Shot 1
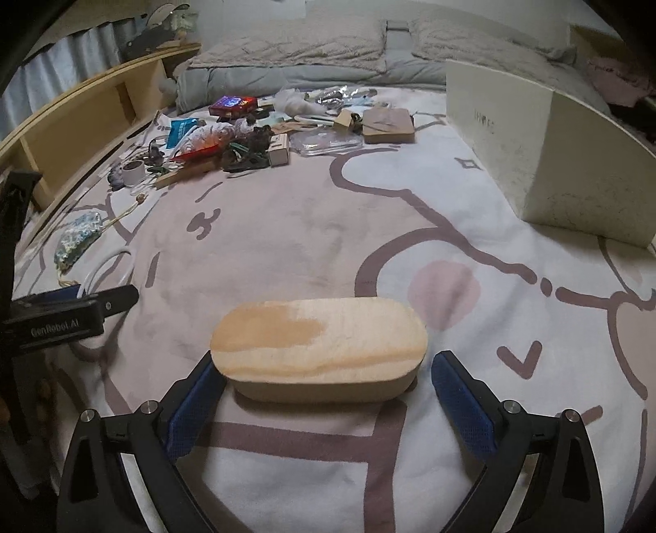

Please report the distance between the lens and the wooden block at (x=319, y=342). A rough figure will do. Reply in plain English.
In this image, the depth of the wooden block at (x=319, y=342) is roughly 9 cm.

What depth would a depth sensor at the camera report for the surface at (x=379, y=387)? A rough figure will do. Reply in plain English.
The z-distance from the camera to the surface at (x=379, y=387) is 8 cm.

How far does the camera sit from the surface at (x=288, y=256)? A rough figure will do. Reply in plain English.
The surface at (x=288, y=256) sits 15 cm from the camera.

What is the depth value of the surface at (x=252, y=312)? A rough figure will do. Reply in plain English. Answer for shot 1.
Relative to the camera, the surface at (x=252, y=312) sits at a depth of 10 cm.

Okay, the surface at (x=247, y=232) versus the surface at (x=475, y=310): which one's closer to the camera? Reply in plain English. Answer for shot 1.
Of the two, the surface at (x=247, y=232) and the surface at (x=475, y=310), the one nearest the camera is the surface at (x=475, y=310).

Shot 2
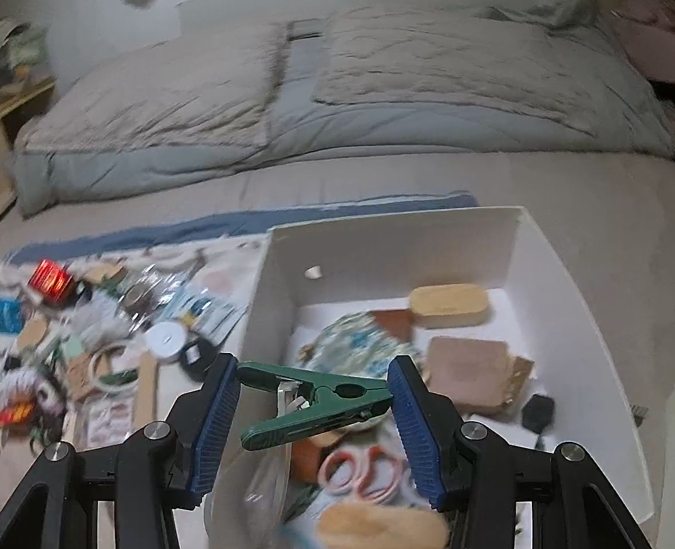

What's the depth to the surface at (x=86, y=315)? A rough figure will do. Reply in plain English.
From the lens, the surface at (x=86, y=315) is about 34 cm away.

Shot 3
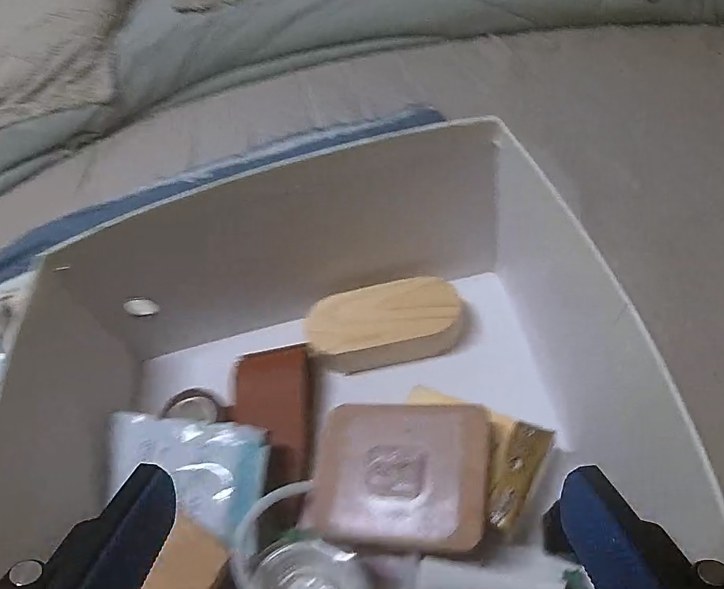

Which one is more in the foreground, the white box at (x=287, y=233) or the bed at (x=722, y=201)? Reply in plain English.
Between the white box at (x=287, y=233) and the bed at (x=722, y=201), the lens is nearest to the white box.

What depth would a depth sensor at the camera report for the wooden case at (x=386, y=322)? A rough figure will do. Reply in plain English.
The range from the camera to the wooden case at (x=386, y=322) is 26 cm.

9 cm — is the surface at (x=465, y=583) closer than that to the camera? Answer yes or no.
No

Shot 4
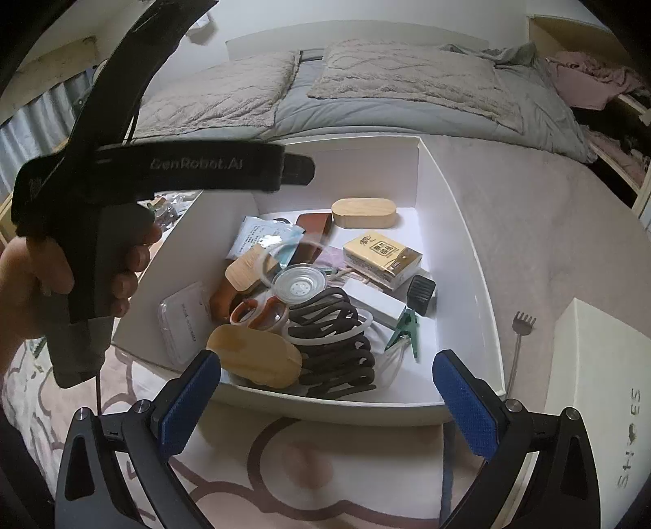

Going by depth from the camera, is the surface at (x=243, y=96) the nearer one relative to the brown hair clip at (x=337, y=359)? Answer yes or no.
No

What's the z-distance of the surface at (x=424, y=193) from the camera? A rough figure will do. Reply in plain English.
The photo places the surface at (x=424, y=193) at a depth of 27 cm.

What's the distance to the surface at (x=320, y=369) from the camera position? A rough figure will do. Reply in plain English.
The distance from the camera to the surface at (x=320, y=369) is 18 cm.

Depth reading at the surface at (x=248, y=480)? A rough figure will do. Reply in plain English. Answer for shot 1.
In camera coordinates, the surface at (x=248, y=480) has a depth of 7 cm.

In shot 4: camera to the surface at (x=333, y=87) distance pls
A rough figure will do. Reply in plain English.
Along the camera's viewing axis, the surface at (x=333, y=87) is 56 cm out.

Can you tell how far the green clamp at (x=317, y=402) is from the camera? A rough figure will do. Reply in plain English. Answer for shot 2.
Seen from the camera, the green clamp at (x=317, y=402) lies at a depth of 10 cm.

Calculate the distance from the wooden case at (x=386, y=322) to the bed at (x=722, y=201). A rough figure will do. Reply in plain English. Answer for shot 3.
The segment joining the wooden case at (x=386, y=322) and the bed at (x=722, y=201) has a length of 31 cm.

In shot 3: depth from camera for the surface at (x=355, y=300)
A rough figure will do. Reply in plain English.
The photo places the surface at (x=355, y=300) at a depth of 27 cm.

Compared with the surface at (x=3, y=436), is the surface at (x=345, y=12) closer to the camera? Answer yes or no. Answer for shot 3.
No

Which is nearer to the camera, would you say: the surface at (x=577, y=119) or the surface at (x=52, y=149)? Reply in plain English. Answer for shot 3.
Looking at the surface at (x=577, y=119) and the surface at (x=52, y=149), what sits nearer the lens is the surface at (x=577, y=119).

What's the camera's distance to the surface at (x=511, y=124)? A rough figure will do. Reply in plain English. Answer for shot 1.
The surface at (x=511, y=124) is at a depth of 14 cm.

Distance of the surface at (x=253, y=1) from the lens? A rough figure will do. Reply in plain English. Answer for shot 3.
The camera is separated from the surface at (x=253, y=1) by 52 cm.

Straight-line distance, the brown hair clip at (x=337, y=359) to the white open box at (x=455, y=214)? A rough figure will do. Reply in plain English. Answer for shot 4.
The white open box at (x=455, y=214) lies at a distance from the brown hair clip at (x=337, y=359) of about 14 cm.

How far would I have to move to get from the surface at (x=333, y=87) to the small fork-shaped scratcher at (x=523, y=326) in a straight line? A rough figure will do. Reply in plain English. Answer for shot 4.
Between the surface at (x=333, y=87) and the small fork-shaped scratcher at (x=523, y=326), the distance is 72 cm.

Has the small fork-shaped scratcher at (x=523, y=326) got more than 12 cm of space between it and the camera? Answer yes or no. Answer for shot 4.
Yes

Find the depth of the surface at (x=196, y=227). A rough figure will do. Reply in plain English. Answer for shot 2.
The estimated depth of the surface at (x=196, y=227) from the camera is 49 cm.

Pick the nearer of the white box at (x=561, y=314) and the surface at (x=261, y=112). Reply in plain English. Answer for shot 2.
Depth-wise, of the white box at (x=561, y=314) and the surface at (x=261, y=112), the nearer is the white box at (x=561, y=314).

